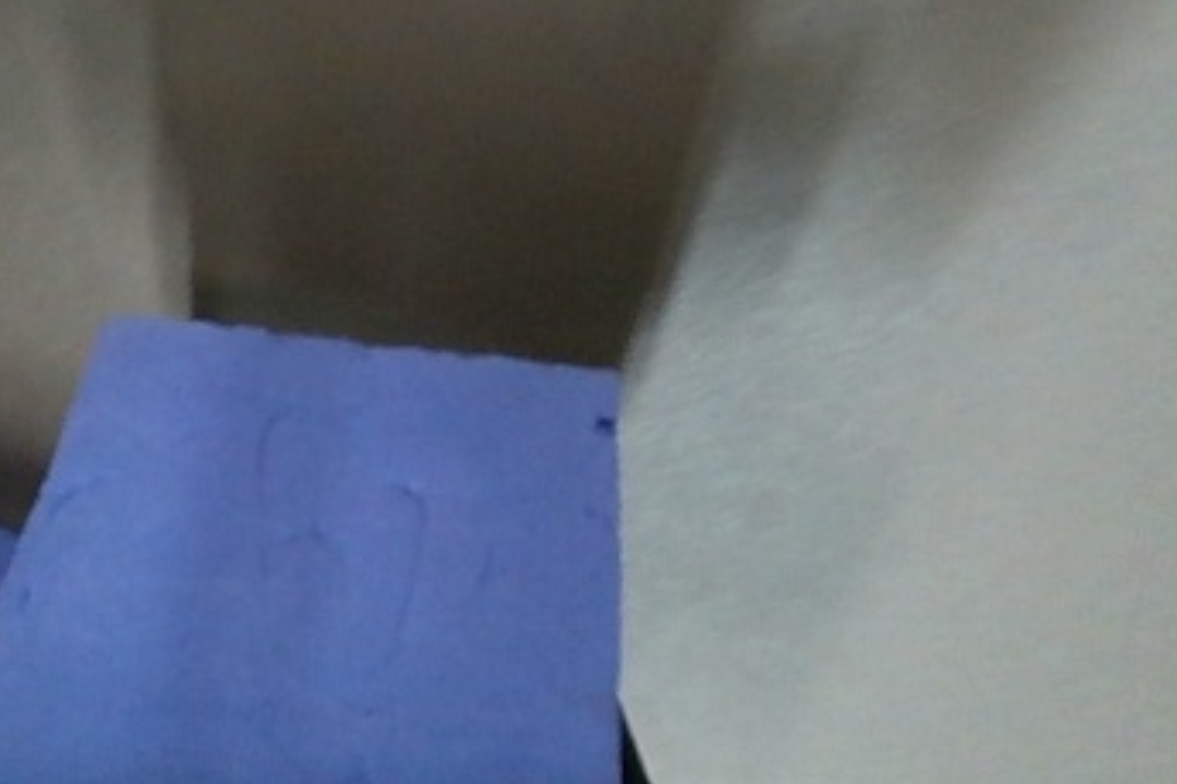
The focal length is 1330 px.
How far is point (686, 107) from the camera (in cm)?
15.6
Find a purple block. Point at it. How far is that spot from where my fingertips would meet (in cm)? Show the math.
Where the fingertips would meet: pixel (317, 769), depth ≈ 16.4 cm
Purple block: pixel (302, 628), depth ≈ 12.0 cm
Ahead = object depth − fingertip depth = 12.0 − 16.4 = -4.4 cm
Right of the fingertips ≈ 0.1 cm
Down from the fingertips ≈ -3.0 cm
Total distance = √(ahead² + right² + down²) = √((-4.4)² + 0.1² + (-3.0)²) = 5.3 cm
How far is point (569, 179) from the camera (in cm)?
16.5
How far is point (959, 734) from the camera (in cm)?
20.1
